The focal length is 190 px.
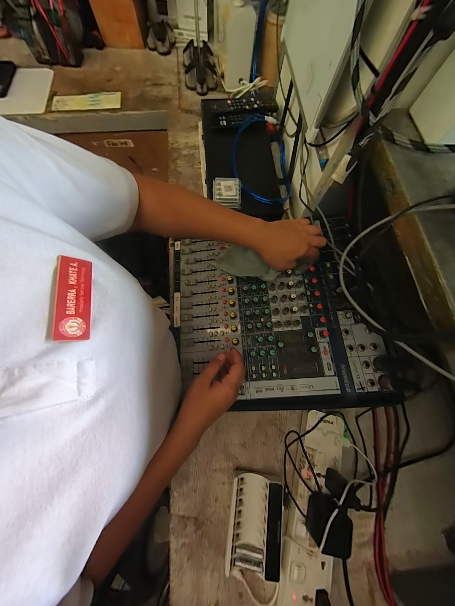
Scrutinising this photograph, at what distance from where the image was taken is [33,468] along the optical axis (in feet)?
0.378

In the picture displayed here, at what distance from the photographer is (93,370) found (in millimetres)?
148

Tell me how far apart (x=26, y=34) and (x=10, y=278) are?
1.091 meters

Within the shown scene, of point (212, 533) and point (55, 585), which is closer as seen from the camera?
point (55, 585)

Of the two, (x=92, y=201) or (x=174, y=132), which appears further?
(x=174, y=132)

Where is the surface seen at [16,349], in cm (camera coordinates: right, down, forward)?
(-13.0, 2.9, 11.9)

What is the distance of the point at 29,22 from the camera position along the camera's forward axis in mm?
577

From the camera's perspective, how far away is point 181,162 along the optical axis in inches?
21.97

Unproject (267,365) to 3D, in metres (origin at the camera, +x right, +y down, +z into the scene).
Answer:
(0.070, 0.111, 0.340)

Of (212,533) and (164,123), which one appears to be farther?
(164,123)

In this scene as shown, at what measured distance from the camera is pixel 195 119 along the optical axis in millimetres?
605

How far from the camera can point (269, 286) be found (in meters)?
0.383

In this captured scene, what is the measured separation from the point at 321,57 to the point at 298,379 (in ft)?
3.078

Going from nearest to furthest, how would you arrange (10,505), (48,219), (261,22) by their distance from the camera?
(10,505)
(48,219)
(261,22)

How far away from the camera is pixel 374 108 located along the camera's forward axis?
0.807ft

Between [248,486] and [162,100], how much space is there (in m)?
1.053

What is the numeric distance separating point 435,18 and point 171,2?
0.947m

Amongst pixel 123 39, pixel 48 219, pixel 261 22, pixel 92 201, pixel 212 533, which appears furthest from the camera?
pixel 123 39

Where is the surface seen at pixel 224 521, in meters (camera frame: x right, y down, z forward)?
(-0.004, 0.367, 0.323)

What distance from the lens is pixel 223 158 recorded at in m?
0.651

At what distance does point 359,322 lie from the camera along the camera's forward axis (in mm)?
336

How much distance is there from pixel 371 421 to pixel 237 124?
772 mm

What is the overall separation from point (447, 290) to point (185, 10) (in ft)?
3.736
